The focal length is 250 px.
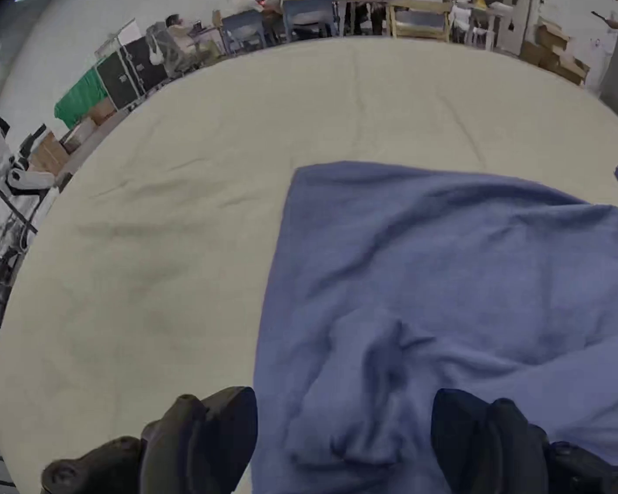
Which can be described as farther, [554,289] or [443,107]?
[443,107]

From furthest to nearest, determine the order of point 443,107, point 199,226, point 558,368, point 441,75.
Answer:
point 441,75 > point 443,107 > point 199,226 > point 558,368

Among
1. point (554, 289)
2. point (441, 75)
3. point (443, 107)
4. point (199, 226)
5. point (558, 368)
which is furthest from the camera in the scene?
point (441, 75)

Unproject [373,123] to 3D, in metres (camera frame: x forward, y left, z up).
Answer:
(0.272, -0.071, 0.151)

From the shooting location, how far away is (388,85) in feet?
1.134

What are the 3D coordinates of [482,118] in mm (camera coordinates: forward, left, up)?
(260, -227, 189)

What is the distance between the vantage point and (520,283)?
0.430 feet

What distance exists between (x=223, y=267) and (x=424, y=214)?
0.531 feet

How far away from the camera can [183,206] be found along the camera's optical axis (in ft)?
0.817

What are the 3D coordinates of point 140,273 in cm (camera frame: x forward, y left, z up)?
(21.0, 16.6, -2.0)

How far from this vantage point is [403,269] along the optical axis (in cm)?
15.7

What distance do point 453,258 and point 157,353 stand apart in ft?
0.758

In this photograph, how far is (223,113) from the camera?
0.389 m

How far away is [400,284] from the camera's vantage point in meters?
0.151

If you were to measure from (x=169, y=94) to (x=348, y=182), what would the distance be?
0.912 m

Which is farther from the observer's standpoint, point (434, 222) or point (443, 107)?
point (443, 107)

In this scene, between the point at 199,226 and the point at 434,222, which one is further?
the point at 199,226

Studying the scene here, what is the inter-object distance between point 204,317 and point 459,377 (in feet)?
0.574

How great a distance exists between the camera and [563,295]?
0.116m

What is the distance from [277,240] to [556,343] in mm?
221

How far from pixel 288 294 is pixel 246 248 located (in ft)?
0.184

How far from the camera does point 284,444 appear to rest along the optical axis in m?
0.112

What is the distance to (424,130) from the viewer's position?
0.820 feet
